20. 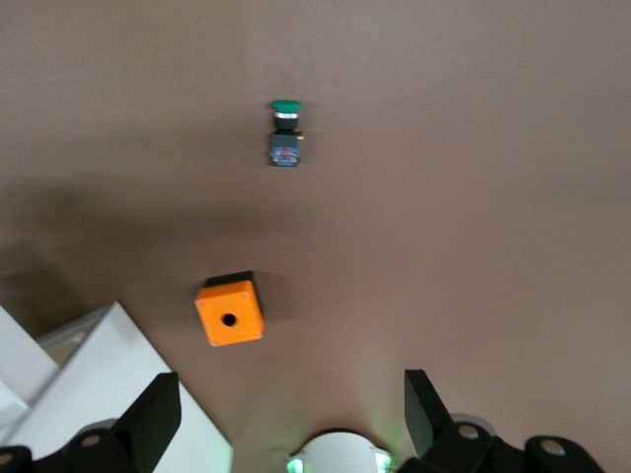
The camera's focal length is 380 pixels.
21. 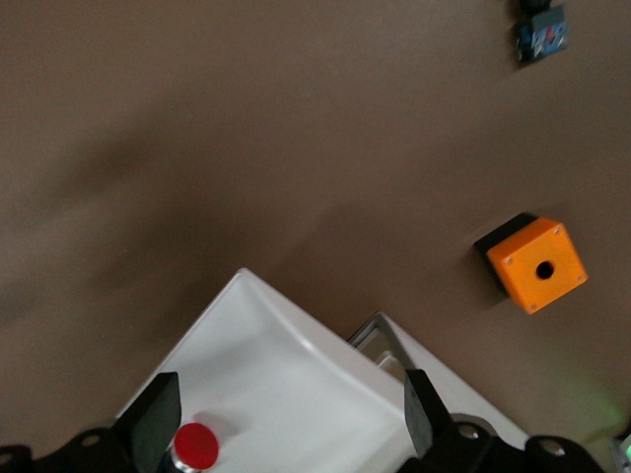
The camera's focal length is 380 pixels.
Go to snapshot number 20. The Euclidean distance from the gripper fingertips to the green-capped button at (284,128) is 36.6 cm.
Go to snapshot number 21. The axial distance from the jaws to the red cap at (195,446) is 13.3 cm.
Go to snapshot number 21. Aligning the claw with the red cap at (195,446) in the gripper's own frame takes 8.8 cm left and 12.7 cm down.
